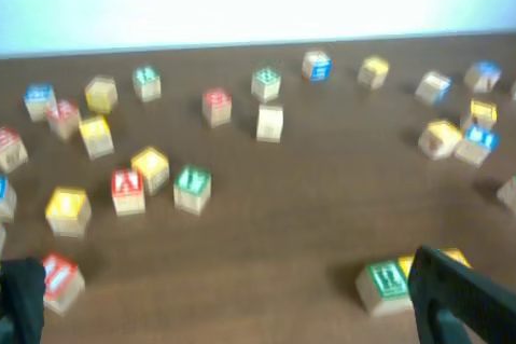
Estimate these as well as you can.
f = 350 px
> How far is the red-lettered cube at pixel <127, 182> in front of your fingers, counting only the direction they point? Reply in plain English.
The forward offset of the red-lettered cube at pixel <127, 182> from the gripper's fingertips along the approach axis is 23.4 cm.
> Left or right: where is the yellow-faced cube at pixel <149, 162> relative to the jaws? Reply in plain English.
With the gripper as reference, the yellow-faced cube at pixel <149, 162> sits to the left.
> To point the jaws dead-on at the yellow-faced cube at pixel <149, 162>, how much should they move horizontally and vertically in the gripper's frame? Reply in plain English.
The in-plane displacement from the gripper axis to the yellow-faced cube at pixel <149, 162> amounts to 7.3 cm to the left and 10.6 cm down.
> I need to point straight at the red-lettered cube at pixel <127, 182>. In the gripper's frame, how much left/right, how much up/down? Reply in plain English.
The sideways and vertical offset from the gripper's axis to the red-lettered cube at pixel <127, 182> is 9.0 cm to the left and 11.4 cm down.
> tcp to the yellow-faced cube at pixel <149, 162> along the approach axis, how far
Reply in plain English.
The gripper's remaining advance to be level with the yellow-faced cube at pixel <149, 162> is 26.4 cm.
